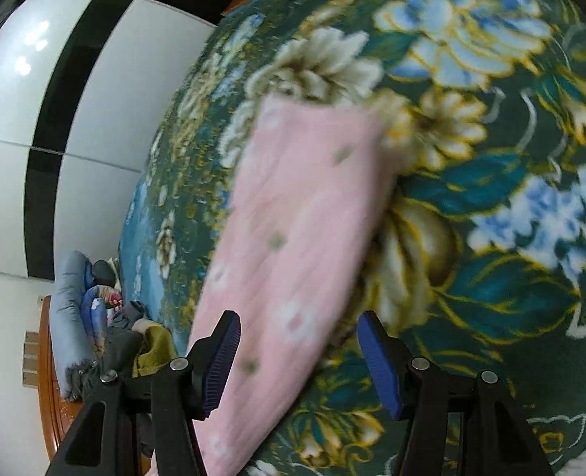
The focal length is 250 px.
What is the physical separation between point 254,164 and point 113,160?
4.662 ft

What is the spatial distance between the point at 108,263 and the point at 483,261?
159.9 cm

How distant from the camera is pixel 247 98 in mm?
361

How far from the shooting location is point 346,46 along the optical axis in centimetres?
22.1

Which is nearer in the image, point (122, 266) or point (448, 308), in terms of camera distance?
point (448, 308)

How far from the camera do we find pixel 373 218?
0.543 ft

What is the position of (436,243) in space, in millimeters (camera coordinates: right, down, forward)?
(91, 2, 141)

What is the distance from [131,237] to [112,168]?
0.604 m

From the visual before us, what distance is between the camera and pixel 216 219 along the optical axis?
0.358m

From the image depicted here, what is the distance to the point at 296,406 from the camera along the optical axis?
0.198m

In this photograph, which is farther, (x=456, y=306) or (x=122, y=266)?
(x=122, y=266)

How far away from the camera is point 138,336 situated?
0.456 meters

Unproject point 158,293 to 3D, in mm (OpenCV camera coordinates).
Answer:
(-337, 134, 551)

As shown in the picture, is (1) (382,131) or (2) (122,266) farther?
(2) (122,266)

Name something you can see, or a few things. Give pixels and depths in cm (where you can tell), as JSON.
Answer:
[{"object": "pink garment", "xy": [294, 215]}, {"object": "bed cover", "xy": [501, 224], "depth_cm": 11.0}]

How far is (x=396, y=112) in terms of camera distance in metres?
0.172

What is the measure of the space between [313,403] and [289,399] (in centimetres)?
2.4

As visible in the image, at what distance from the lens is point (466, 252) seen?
0.125m
